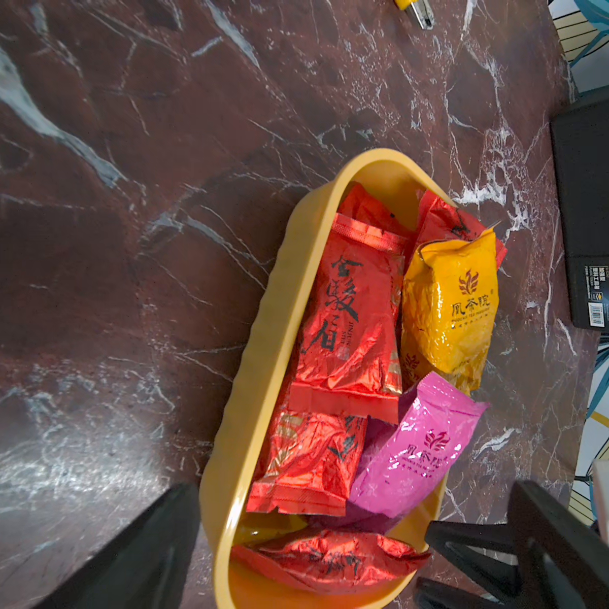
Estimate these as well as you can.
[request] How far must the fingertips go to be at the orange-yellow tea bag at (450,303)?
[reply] 11.0 centimeters
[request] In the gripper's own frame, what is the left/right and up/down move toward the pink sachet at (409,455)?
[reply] 3.2 centimeters to the right; 6.6 centimeters down
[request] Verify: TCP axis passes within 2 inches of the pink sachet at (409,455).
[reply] No
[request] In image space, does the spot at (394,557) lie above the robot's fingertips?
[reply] No
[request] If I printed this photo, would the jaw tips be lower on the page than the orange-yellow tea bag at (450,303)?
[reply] Yes
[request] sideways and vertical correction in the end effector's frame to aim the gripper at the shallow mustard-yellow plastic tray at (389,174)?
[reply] 2.3 centimeters to the right; 6.0 centimeters up
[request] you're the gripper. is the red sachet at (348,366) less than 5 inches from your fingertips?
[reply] Yes
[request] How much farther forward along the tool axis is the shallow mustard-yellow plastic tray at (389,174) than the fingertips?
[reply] 15.2 centimeters
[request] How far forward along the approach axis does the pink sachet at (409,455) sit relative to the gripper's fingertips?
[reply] 7.0 centimeters
